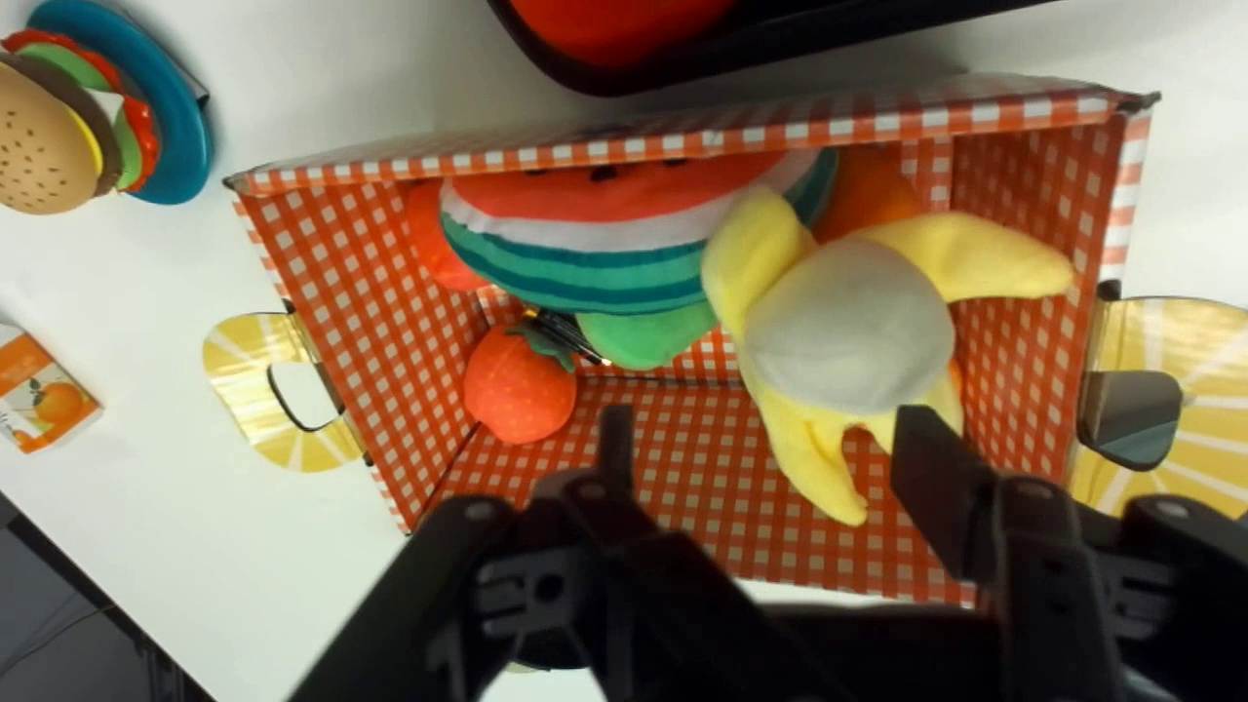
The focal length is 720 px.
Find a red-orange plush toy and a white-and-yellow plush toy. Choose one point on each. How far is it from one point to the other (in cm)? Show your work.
Red-orange plush toy: at (522, 371), depth ≈ 32.9 cm
White-and-yellow plush toy: at (830, 310), depth ≈ 17.9 cm
Offset across the image ≈ 10.1 cm
Depth offset = 32.9 - 17.9 = 15.0 cm
Total distance = √(offset across the image² + depth offset²) = √(10.1² + 15.0²) = 18.1 cm
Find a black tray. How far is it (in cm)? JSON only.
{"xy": [773, 30], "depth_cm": 23.2}
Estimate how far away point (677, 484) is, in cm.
31.6
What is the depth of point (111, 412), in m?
0.53
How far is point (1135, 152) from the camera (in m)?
0.16
